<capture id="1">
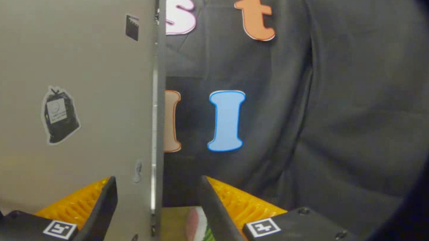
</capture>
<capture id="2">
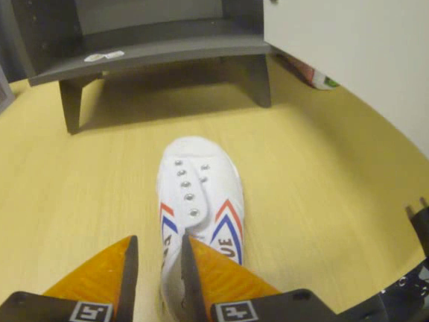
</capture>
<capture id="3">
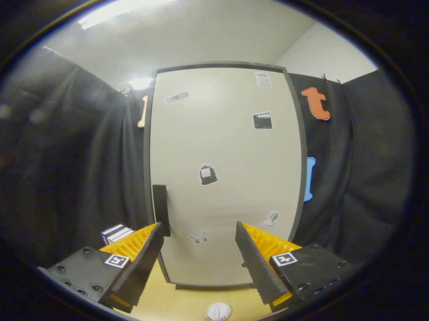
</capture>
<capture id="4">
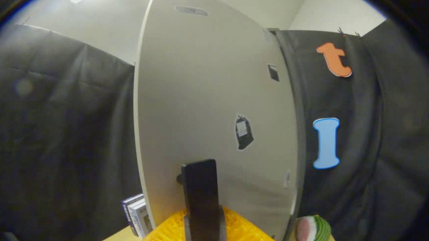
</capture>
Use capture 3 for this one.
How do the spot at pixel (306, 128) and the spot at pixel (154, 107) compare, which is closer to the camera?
spot at pixel (154, 107)
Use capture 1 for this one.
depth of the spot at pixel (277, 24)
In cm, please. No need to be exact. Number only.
79
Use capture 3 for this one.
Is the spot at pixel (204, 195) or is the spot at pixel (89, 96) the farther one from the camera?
spot at pixel (89, 96)
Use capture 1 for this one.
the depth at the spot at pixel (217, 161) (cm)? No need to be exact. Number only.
88
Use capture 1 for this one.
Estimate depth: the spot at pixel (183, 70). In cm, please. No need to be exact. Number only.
77
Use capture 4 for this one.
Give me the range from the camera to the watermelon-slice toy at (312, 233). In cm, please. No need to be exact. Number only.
42
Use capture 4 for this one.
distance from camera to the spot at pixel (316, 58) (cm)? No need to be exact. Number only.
72
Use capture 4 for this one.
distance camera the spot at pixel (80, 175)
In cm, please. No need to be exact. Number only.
58
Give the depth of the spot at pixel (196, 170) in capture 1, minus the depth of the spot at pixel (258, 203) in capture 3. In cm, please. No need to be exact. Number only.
57
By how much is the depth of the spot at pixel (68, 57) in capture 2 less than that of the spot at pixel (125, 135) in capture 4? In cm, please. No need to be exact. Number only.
63
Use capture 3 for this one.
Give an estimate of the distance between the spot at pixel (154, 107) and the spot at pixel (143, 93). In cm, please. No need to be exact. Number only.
92
